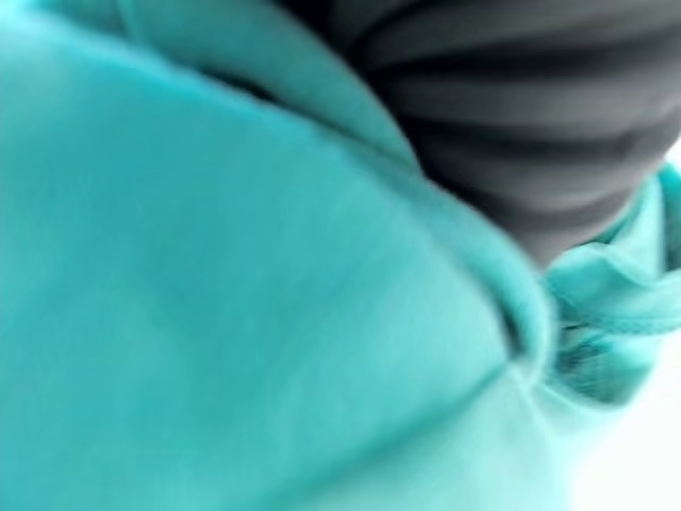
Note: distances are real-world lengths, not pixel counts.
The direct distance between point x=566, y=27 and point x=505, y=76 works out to 0.013 meters.
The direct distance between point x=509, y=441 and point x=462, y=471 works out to 0.014 meters.
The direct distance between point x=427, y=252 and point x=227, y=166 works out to 0.043 meters.
